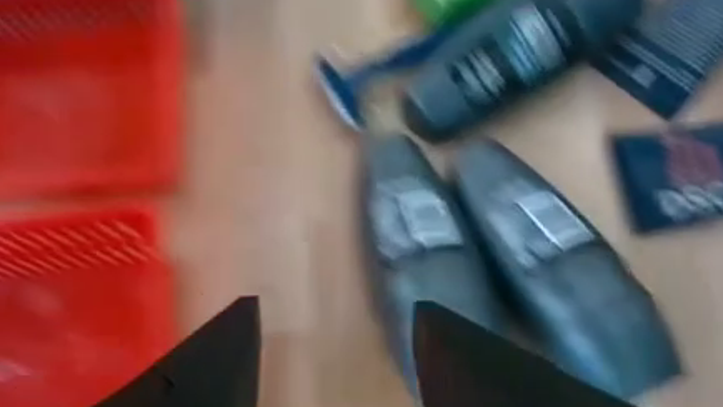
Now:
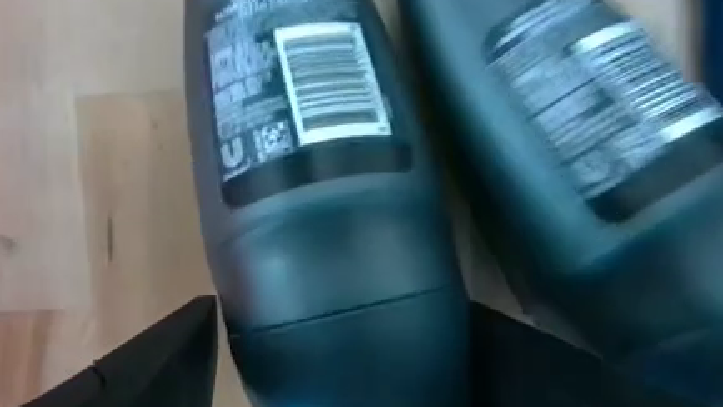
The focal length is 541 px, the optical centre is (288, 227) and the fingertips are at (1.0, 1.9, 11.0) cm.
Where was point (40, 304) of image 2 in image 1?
[283, 330]
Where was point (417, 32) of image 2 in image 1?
[458, 191]
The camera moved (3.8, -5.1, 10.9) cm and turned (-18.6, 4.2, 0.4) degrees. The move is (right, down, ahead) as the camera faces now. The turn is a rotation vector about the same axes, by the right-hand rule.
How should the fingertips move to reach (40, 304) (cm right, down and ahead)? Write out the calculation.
Match in image 1: (283, 330)
Lens distortion: small
Without the rotation = (283, 330) rotated by (18.6, -4.2, -0.4) degrees = (243, 153)
Shift in x = 243 - 40 = 203 px
Pixels from centre = 243 - 288 = -45 px
Depth = (focal length · move right - pixels from centre · move ahead) / shift = (541 · 3.8 - (-45) · 10.9) / 203 = (2055.8 - (-490.5)) / 203 = 2546.3 / 203 = 12.5 cm
Right of the camera = (x - centre x) · depth / focal length = (40 - 288) · 12.5 / 541 = -5.7 cm
Down from the camera = (y - centre y) · depth / focal length = (304 - 227) · 12.5 / 541 = 1.8 cm
Offset = (right, down, depth) - fingertips = (-5.7, 1.8, 12.5) - (1.0, 1.9, 11.0) = (-6.7, -0.1, 1.5) cm
Between the fingers? no
